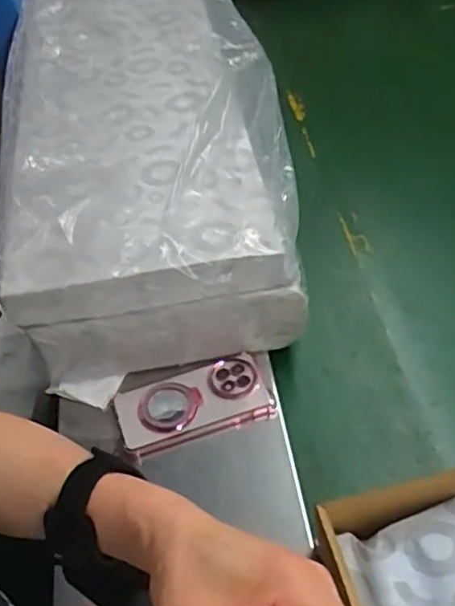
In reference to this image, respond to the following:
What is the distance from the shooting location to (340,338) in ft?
2.452

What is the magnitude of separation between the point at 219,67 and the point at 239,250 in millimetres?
333

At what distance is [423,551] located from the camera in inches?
19.43

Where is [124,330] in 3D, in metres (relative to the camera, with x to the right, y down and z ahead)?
(-0.106, 0.028, 0.646)

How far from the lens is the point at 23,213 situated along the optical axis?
2.221 feet

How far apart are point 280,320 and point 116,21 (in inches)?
23.60

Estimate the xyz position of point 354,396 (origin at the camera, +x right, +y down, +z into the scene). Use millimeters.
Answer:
(136, 100, 687)

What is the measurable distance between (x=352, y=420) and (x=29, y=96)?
0.596 metres

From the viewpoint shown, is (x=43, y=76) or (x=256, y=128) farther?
(x=43, y=76)

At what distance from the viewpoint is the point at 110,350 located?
2.158ft

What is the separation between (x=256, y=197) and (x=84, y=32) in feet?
1.645

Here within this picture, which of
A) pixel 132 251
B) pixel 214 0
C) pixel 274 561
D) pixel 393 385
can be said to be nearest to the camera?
pixel 274 561

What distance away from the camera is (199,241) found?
63.8cm

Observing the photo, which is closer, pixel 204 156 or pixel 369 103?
pixel 204 156

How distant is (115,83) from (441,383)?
1.871 ft

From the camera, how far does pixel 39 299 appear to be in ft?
2.025

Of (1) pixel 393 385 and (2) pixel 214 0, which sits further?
(2) pixel 214 0

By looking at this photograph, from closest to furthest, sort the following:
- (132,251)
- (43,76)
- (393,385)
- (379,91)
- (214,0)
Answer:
1. (132,251)
2. (393,385)
3. (43,76)
4. (214,0)
5. (379,91)

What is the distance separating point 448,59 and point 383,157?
225mm

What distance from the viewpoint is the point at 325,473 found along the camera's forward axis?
24.68 inches

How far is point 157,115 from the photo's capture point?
2.630ft

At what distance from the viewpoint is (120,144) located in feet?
2.567

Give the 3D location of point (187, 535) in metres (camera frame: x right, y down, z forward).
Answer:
(-0.018, 0.106, 0.283)
